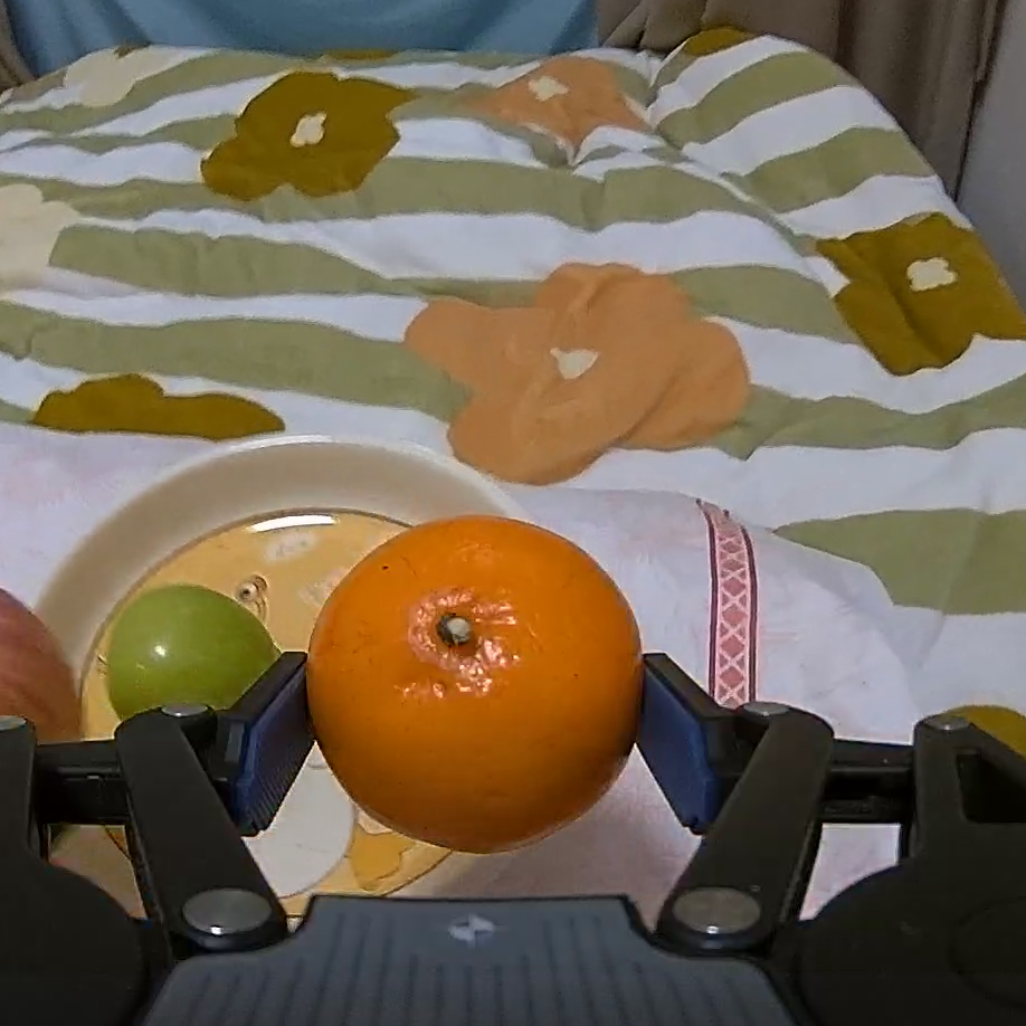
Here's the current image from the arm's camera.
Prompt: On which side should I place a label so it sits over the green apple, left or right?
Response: left

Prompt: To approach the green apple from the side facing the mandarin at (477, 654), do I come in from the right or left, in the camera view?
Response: right

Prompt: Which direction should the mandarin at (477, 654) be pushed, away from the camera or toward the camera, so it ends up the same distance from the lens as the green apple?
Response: away from the camera

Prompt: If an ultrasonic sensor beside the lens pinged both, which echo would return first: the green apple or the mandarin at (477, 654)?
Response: the mandarin

